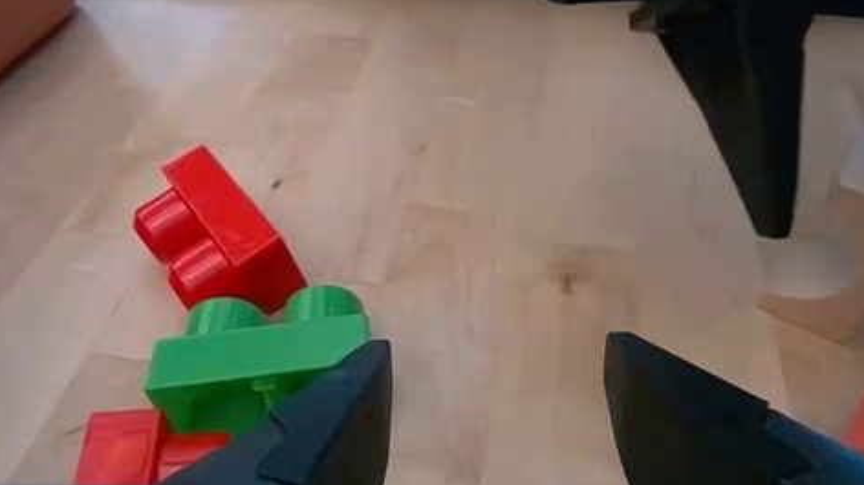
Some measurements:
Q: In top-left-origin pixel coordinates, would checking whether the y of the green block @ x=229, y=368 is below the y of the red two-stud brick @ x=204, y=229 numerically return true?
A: no
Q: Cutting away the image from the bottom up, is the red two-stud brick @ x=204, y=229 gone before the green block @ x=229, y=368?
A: no
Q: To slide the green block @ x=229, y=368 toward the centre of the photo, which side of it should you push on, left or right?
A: left
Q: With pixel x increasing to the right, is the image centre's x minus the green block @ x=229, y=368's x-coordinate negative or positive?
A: positive
